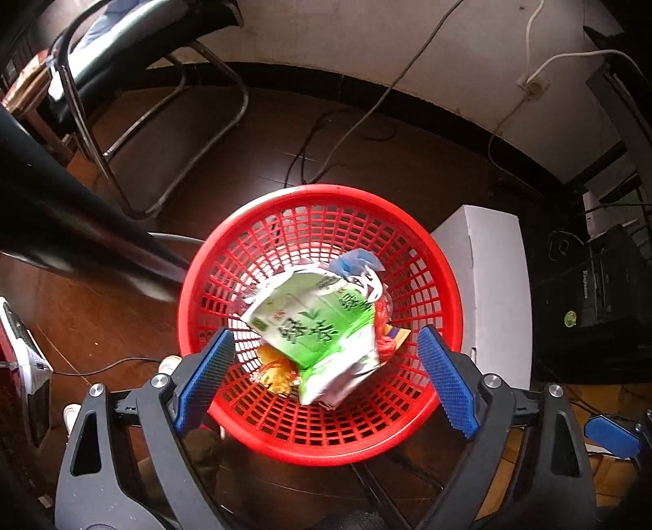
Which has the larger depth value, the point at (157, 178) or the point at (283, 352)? the point at (157, 178)
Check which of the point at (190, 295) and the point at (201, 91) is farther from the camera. the point at (201, 91)
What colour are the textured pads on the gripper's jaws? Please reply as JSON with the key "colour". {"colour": "blue"}
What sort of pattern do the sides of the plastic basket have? A grid of small rectangular openings
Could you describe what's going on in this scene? A gripper with two arms reaches toward a red plastic basket holding crumpled wrappers and other litter, including a green and white packet. The basket sits on a dark tiled floor beside a white box, with a metal-framed chair at the upper left. Cables run along the floor and wall, and dark equipment stands on the right.
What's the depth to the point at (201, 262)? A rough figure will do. 18cm
